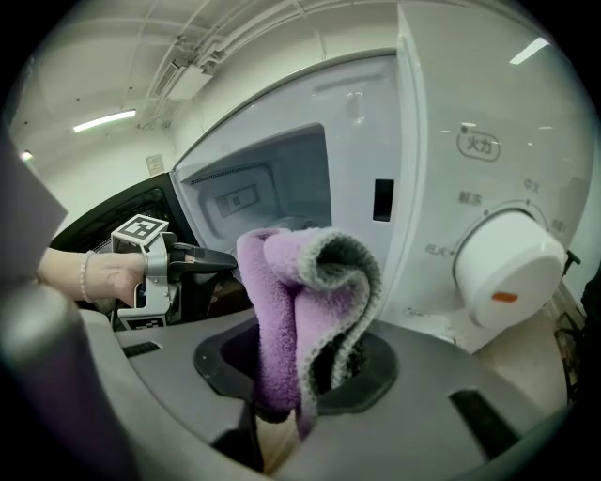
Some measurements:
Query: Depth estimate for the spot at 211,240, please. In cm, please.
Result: ~28.4 cm
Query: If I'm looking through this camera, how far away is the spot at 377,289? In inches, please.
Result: ~2.4 in
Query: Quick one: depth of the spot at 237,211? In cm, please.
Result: ~35.8 cm
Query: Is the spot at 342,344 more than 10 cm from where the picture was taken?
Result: no
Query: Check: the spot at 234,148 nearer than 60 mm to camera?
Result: no
